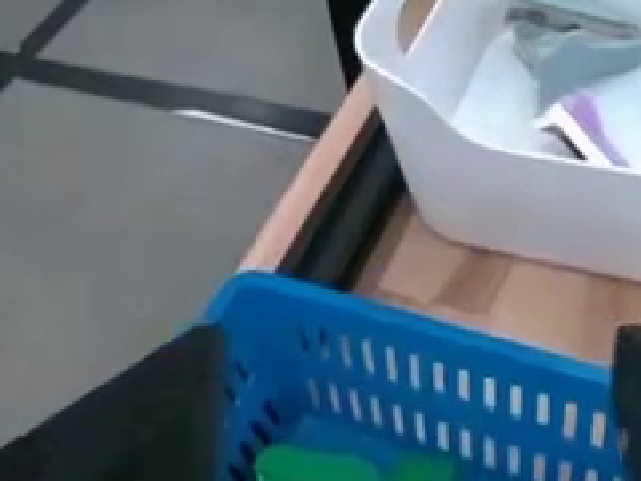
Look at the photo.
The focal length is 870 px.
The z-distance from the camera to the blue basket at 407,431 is 0.25 m.
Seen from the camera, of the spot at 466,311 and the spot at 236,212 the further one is the spot at 236,212.
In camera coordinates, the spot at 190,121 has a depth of 1.71 m.
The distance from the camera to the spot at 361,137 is 0.33 m.
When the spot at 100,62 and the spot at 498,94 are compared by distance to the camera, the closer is the spot at 498,94.
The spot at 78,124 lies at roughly 1.78 m from the camera.
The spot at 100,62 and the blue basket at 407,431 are 1.79 m apart.
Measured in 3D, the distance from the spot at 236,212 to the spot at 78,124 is 0.47 m.
